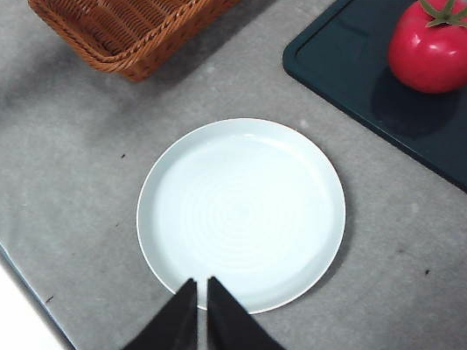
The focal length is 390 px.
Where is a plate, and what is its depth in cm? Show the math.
Pixel: (175, 250)
Opposite edges: (138, 199), (344, 229)
Span in pixels = √((344 − 138)² + (229 − 199)²) = 208 px
Physical span ≈ 18.6 cm
Distance from the camera = focal length × physical span / span in pixels = 390 × 18.6 / 208 = 34.9 cm
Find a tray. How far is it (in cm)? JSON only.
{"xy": [351, 66], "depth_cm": 40.1}
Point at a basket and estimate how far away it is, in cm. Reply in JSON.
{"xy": [131, 23], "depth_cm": 48.0}
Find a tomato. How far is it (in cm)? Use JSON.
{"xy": [435, 46], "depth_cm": 32.1}
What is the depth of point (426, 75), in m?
0.336
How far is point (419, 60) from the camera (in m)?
0.332
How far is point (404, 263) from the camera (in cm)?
32.4
